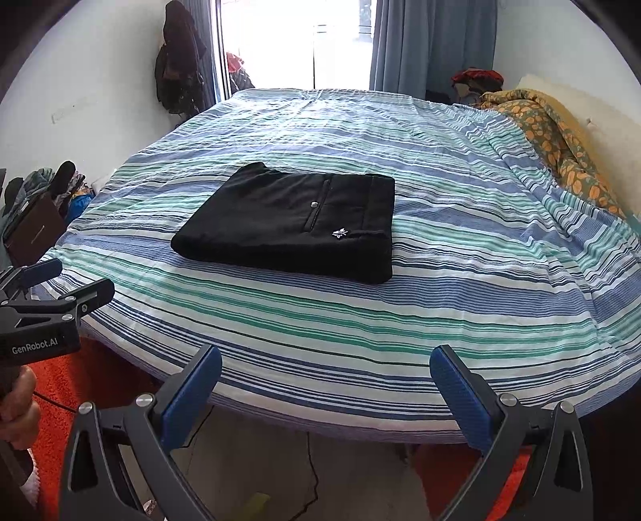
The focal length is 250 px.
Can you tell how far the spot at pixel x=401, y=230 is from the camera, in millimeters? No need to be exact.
391
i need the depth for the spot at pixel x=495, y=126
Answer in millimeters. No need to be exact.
714
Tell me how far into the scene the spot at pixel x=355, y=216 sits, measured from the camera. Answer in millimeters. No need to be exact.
328
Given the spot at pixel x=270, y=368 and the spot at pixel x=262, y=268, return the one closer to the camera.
spot at pixel x=270, y=368
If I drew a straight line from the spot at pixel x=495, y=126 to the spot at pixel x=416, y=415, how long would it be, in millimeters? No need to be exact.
1123
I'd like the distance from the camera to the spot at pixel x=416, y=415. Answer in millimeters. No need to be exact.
208
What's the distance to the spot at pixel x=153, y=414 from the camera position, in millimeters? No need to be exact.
60
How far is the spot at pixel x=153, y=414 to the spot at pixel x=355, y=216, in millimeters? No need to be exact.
314
